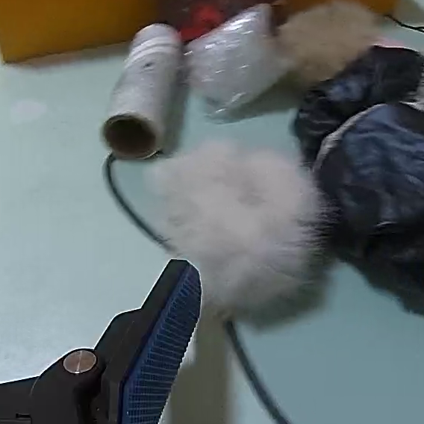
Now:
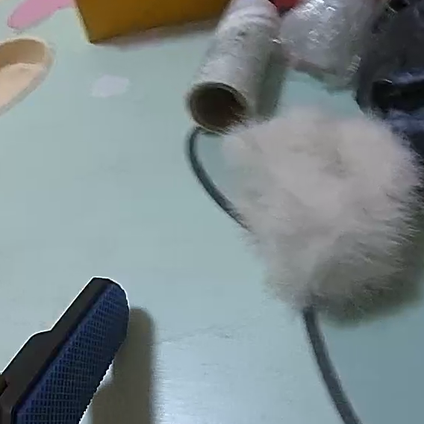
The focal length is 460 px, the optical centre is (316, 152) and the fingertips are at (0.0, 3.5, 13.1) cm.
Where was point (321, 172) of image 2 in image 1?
[237, 200]
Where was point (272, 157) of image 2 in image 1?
[192, 187]
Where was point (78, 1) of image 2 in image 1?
out of view
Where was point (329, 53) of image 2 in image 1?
[230, 85]
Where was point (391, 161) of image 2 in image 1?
[297, 190]
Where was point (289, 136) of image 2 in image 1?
[206, 168]
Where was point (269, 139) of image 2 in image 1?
[189, 170]
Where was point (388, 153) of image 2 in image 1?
[294, 183]
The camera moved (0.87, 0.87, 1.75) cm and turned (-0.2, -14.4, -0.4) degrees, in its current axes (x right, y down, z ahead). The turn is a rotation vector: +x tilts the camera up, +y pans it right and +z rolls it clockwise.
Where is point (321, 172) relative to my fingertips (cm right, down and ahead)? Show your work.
In image 1: (237, 200)
Lens distortion: small
Without the rotation = (237, 200) rotated by (0.2, 14.4, 0.4) degrees = (353, 198)
Parallax in x = 353 - 321 = 32 px
Pixels from centre = 353 - 316 = 37 px
Depth = (focal length * move right - pixels from centre * move ahead) / parallax = (460 * 0.87 - 37 * 1.75) / 32 = (400.2 - 64.75) / 32 = 335.45 / 32 = 10.5 cm
Right of the camera = (x - centre x) * depth / focal length = (321 - 316) * 10.5 / 460 = 0.1 cm
Down from the camera = (y - centre y) * depth / focal length = (172 - 152) * 10.5 / 460 = 0.5 cm
Offset = (right, down, depth) - fingertips = (0.1, 0.5, 10.5) - (0.0, 3.5, 13.1) = (0.1, -3.0, -2.6) cm
Between the fingers? no
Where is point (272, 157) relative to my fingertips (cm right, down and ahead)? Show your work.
In image 1: (192, 187)
Lens distortion: small
Without the rotation = (192, 187) rotated by (0.2, 14.4, 0.4) degrees = (310, 184)
Parallax in x = 310 - 272 = 38 px
Pixels from centre = 310 - 316 = -6 px
Depth = (focal length * move right - pixels from centre * move ahead) / parallax = (460 * 0.87 - (-6) * 1.75) / 38 = (400.2 - (-10.5)) / 38 = 410.7 / 38 = 10.8 cm
Right of the camera = (x - centre x) * depth / focal length = (272 - 316) * 10.8 / 460 = -1.0 cm
Down from the camera = (y - centre y) * depth / focal length = (157 - 152) * 10.8 / 460 = 0.1 cm
Offset = (right, down, depth) - fingertips = (-1.0, 0.1, 10.8) - (0.0, 3.5, 13.1) = (-1.0, -3.4, -2.3) cm
Between the fingers? no
